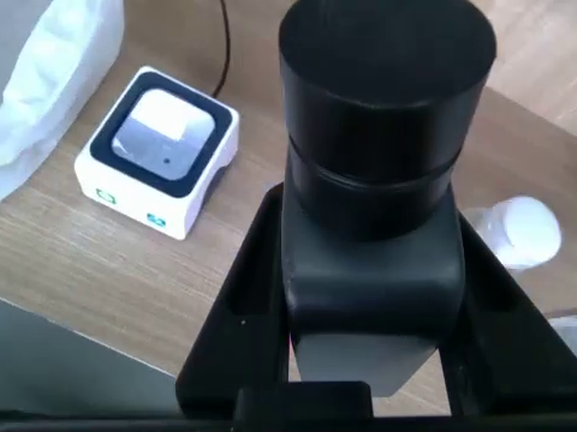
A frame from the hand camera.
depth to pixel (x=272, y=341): 7.5 cm
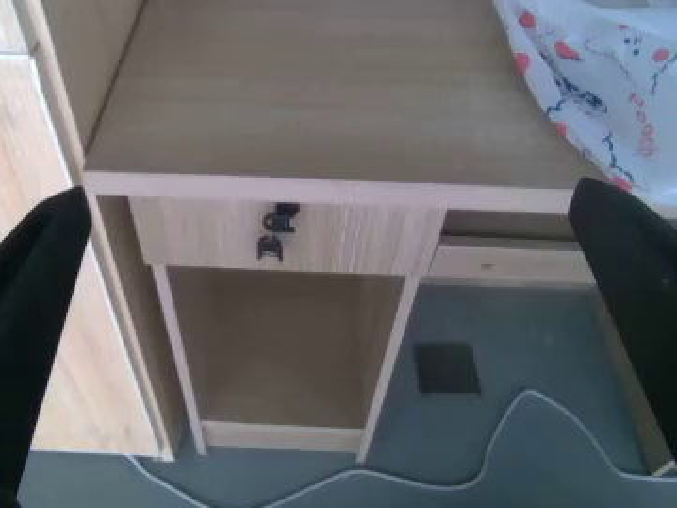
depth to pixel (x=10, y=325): 8.9 cm
